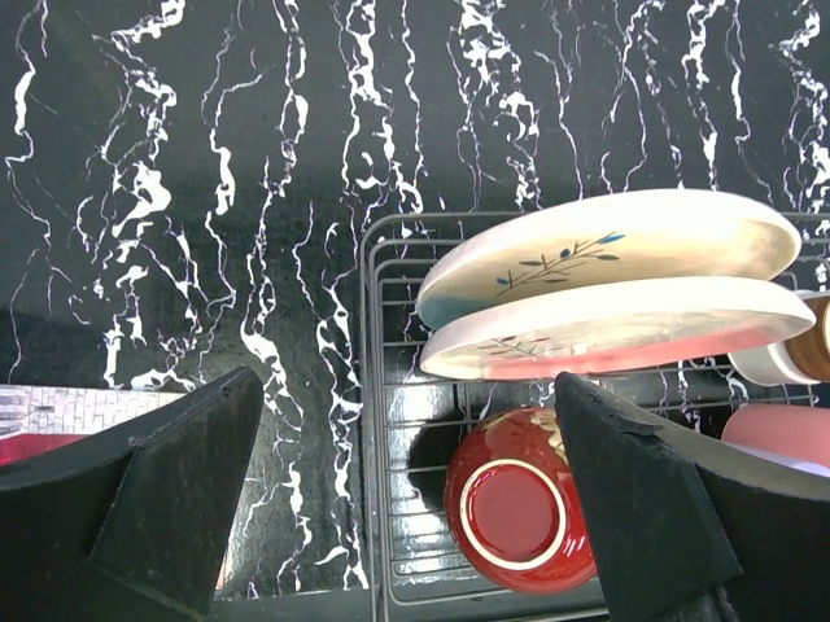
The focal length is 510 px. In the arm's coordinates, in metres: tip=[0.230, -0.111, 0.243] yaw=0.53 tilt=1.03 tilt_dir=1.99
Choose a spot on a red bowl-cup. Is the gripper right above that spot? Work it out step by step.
Red bowl-cup: at (514, 512)
Going straight down, the gripper lands at: (354, 387)
Gap right in the image ≈ 0.082 m
Gap up in the image ≈ -0.068 m
Image right, in the arm's axes = (cos(yaw), sin(yaw)) = (cos(0.53), sin(0.53)) = (0.863, 0.506)
Image up, in the arm's axes = (-sin(yaw), cos(yaw)) = (-0.506, 0.863)
Move = gap right × image right + gap up × image up = 0.082 × (0.863, 0.506) + (-0.068) × (-0.506, 0.863) = (0.105, -0.017) m
Goal = tip + move = (0.230, -0.111) + (0.105, -0.017) = (0.335, -0.128) m
Length of the move = √(0.105² + (-0.017)²) = 0.106 m
Lined up (within 0.02 m)? 0.106 ≥ 0.02, so no
